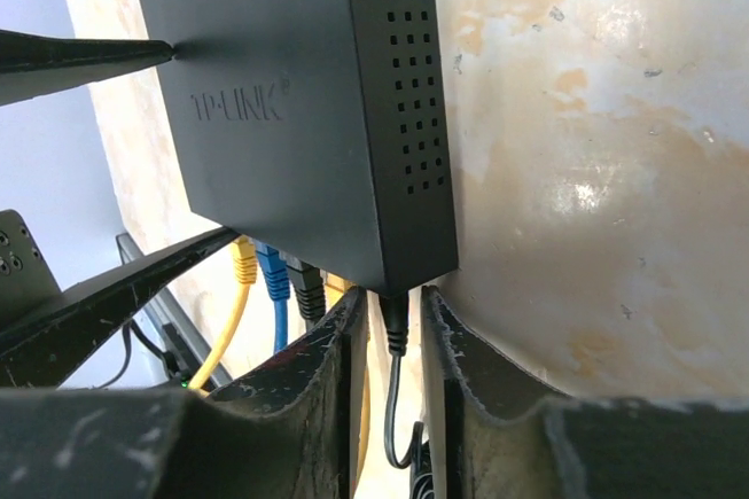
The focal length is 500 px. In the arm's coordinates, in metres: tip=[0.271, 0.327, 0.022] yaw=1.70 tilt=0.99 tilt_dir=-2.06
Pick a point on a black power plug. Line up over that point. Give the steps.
Black power plug: pixel (393, 325)
Where the gripper would land: (420, 285)
Gap right in the image ~ 0.008 m, after correcting for the viewing angle (in raw pixels, the point is left of the landing spot)
Gap up in the image ~ -0.004 m
Image right, in the arm's axes = (cos(yaw), sin(yaw)) = (cos(1.70), sin(1.70)) = (-0.129, 0.992)
Image up, in the arm's axes = (-sin(yaw), cos(yaw)) = (-0.992, -0.129)
Move = gap right * image right + gap up * image up = 0.008 * (-0.129, 0.992) + (-0.004) * (-0.992, -0.129) = (0.003, 0.008) m
Goal = tip + move = (0.271, 0.327) + (0.003, 0.008) = (0.274, 0.335) m
Distance to move = sqrt(0.003**2 + 0.008**2) = 0.009 m
Lined up before moving (within 0.02 m)? 0.009 < 0.02, so yes
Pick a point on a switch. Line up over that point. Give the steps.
Switch: pixel (288, 121)
Where the gripper would land: (420, 285)
Gap right in the image ~ -0.026 m
Gap up in the image ~ 0.051 m
Image right, in the arm's axes = (cos(yaw), sin(yaw)) = (cos(1.70), sin(1.70)) = (-0.129, 0.992)
Image up, in the arm's axes = (-sin(yaw), cos(yaw)) = (-0.992, -0.129)
Move = gap right * image right + gap up * image up = -0.026 * (-0.129, 0.992) + 0.051 * (-0.992, -0.129) = (-0.047, -0.032) m
Goal = tip + move = (0.271, 0.327) + (-0.047, -0.032) = (0.224, 0.295) m
Distance to move = sqrt((-0.047)**2 + (-0.032)**2) = 0.057 m
Lined up before moving (within 0.02 m)? 0.057 >= 0.02, so no
